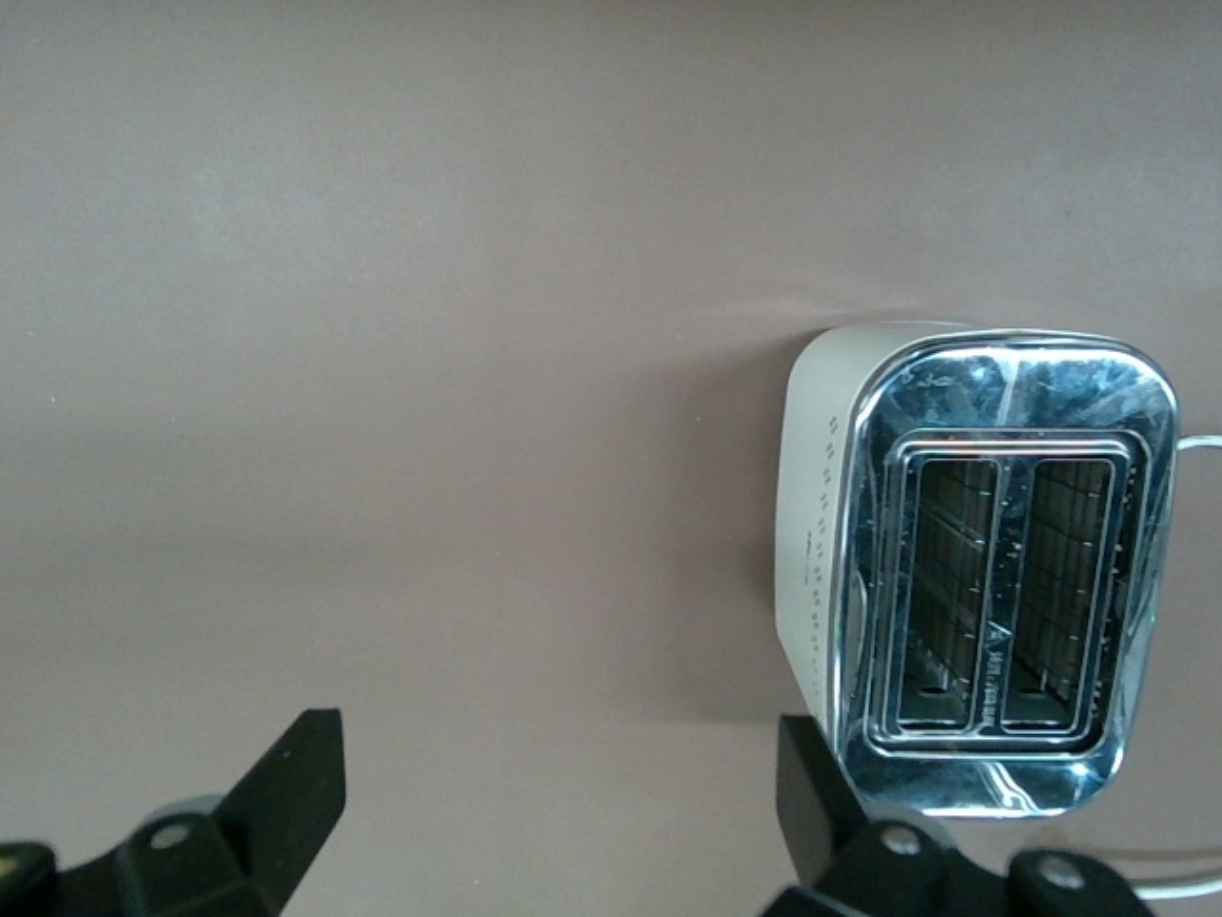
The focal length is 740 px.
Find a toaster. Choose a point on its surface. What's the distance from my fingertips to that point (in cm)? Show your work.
Where the fingertips would meet: pixel (567, 731), depth ≈ 16.4 cm
Toaster: pixel (974, 486), depth ≈ 35.6 cm
Forward = object depth − fingertip depth = 35.6 − 16.4 = 19.2 cm
Right of the fingertips ≈ 18.4 cm
Down from the fingertips ≈ -4.8 cm
Total distance = √(forward² + right² + down²) = √(19.2² + 18.4² + (-4.8)²) = 27.0 cm
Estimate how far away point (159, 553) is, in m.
0.550
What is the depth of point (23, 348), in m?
0.520
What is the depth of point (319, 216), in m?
0.495
